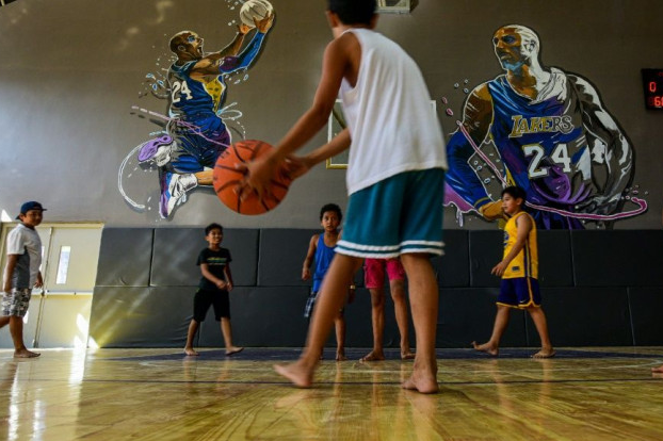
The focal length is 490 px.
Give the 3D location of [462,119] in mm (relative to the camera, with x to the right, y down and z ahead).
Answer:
(1770, -1365, 6630)

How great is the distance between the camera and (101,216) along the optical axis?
661 centimetres

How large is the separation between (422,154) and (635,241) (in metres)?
5.95

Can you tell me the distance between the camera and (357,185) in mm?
1501

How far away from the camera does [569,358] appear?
3360 millimetres

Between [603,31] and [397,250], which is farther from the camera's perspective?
[603,31]

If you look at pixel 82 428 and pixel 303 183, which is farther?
pixel 303 183

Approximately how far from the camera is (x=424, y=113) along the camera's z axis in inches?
60.0

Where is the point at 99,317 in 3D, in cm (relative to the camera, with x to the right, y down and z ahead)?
(-286, 120, 621)

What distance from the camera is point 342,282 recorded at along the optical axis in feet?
4.85

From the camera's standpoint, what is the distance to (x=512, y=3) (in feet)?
22.9

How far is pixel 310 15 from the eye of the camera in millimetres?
6998

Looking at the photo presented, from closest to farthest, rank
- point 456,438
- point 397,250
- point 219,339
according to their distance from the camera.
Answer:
point 456,438 < point 397,250 < point 219,339

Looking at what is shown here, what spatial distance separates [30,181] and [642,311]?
8.08 m

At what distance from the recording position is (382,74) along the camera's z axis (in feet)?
5.02

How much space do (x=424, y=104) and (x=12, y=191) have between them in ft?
22.9

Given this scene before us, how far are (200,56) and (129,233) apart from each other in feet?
8.69

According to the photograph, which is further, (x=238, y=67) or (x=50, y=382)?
(x=238, y=67)

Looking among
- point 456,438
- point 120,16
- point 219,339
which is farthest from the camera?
point 120,16

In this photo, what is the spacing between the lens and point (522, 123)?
259 inches

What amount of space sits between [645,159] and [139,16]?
733cm

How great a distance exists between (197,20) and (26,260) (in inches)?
170

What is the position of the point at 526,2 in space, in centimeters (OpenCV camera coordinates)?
(279, -313, 697)
